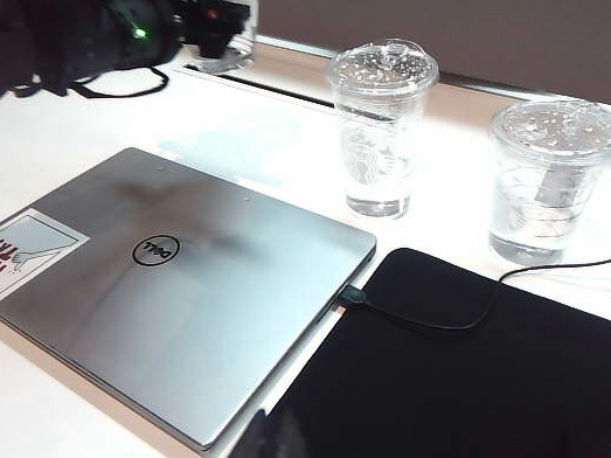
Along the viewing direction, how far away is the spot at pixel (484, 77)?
0.705 m or so.
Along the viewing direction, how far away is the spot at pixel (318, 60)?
0.835 m or so.
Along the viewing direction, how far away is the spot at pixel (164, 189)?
0.542 m or so.
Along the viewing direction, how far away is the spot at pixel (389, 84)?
0.425 m or so.
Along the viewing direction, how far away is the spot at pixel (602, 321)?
0.398 m or so.
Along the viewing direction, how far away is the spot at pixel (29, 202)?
0.574 m or so.
